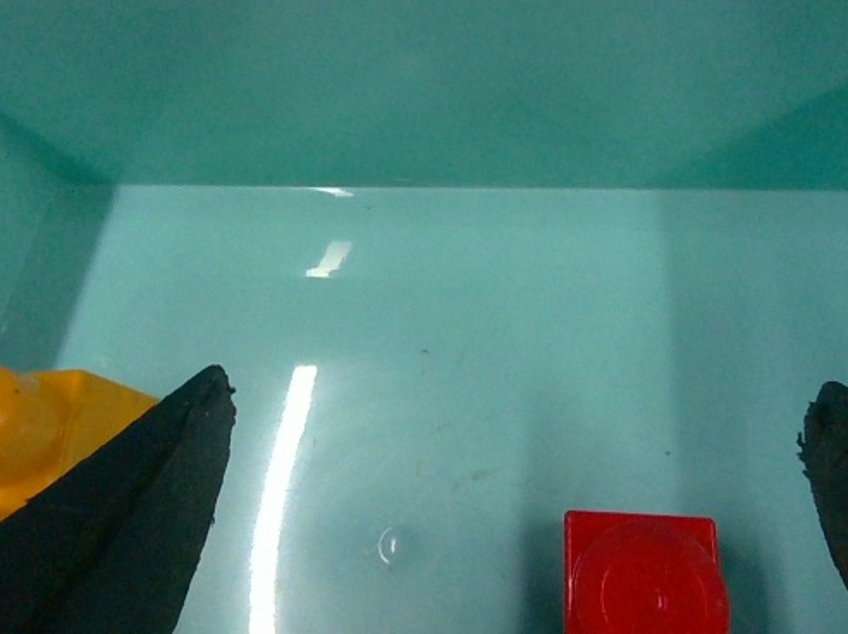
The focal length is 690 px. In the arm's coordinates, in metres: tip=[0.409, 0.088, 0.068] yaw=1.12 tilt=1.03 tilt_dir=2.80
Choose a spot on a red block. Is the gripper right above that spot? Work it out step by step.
Red block: pixel (645, 569)
Spot straight below the gripper: (550, 490)
Error right in the image ~ 0.018 m
Error up in the image ~ -0.022 m
Image right, in the arm's axes = (cos(yaw), sin(yaw)) = (cos(1.12), sin(1.12)) = (0.436, 0.900)
Image up, in the arm's axes = (-sin(yaw), cos(yaw)) = (-0.900, 0.436)
Move = error right * image right + error up * image up = 0.018 * (0.436, 0.900) + (-0.022) * (-0.900, 0.436) = (0.028, 0.007) m
Goal = tip + move = (0.409, 0.088) + (0.028, 0.007) = (0.437, 0.095) m
Length of the move = sqrt(0.028**2 + 0.007**2) = 0.029 m
Lined up (within 0.02 m)? 0.029 >= 0.02, so no
